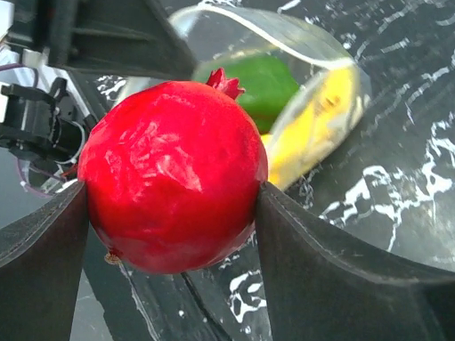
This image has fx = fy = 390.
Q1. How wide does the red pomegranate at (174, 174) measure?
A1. about 7 cm

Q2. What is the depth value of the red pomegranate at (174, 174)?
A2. about 12 cm

